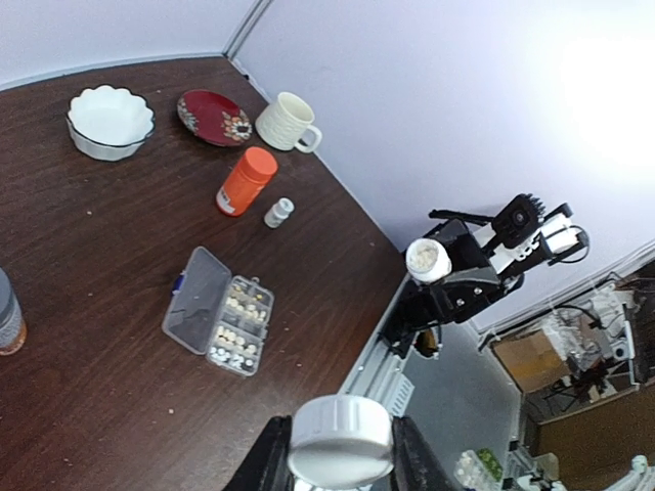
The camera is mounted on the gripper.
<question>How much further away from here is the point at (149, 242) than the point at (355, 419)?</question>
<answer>13.0 inches</answer>
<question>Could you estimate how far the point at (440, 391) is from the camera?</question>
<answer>25.1 inches</answer>
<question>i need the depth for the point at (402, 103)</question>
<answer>27.3 inches</answer>
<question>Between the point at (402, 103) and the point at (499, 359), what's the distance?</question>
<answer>27.9 inches</answer>
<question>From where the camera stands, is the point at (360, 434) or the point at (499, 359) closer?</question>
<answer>the point at (360, 434)</answer>
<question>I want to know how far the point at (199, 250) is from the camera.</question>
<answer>16.4 inches</answer>
